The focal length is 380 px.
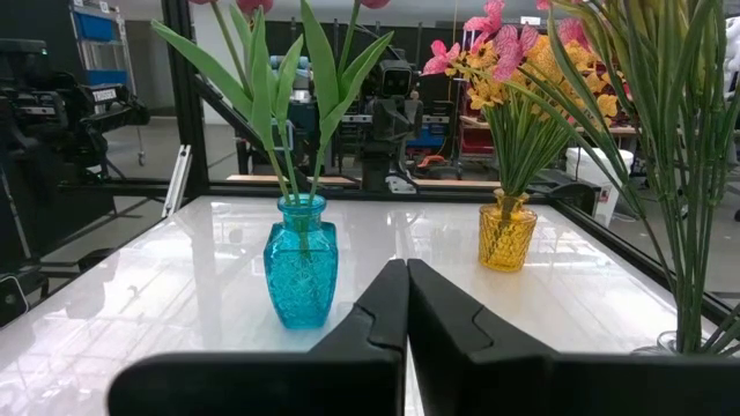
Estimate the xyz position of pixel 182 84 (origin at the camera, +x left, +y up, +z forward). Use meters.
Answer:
(0.348, 0.228, 0.679)

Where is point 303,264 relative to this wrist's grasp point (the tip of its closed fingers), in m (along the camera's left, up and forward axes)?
(0.073, -0.031, 0.232)

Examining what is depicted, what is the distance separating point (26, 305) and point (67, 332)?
0.07 m

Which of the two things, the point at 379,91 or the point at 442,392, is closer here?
the point at 442,392

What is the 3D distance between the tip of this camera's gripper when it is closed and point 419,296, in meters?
0.03

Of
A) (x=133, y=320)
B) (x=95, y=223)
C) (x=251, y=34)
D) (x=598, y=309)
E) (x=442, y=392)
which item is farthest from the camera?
(x=95, y=223)

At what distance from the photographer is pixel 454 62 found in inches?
16.76

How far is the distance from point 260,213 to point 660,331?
59.0 cm

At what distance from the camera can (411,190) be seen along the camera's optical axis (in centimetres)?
76.8

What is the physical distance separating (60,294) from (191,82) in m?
0.42

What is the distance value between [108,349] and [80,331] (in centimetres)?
4.8

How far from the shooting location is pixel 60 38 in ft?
7.80

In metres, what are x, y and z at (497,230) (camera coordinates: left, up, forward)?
(-0.161, -0.027, 0.480)

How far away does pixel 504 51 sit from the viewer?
0.36 meters

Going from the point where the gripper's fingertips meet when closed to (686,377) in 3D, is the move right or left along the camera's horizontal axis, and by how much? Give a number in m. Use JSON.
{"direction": "right", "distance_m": 0.019}

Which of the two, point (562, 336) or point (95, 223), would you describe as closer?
point (562, 336)

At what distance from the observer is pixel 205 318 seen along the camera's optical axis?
37.8cm

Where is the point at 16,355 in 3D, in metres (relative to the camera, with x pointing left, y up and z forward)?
(0.306, -0.125, 0.319)

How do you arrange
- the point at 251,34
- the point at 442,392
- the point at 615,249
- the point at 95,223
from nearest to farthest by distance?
1. the point at 442,392
2. the point at 251,34
3. the point at 615,249
4. the point at 95,223

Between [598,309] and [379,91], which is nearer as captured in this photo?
[598,309]

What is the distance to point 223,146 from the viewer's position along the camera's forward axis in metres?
4.34

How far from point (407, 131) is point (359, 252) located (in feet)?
0.62

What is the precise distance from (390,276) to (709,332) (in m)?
0.46

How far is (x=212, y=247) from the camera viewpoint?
0.53 m

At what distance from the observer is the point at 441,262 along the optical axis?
0.51m

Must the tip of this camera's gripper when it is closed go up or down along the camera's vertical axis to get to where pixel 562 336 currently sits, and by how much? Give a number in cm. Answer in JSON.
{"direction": "down", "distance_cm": 10.8}

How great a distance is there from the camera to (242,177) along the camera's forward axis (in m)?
0.88
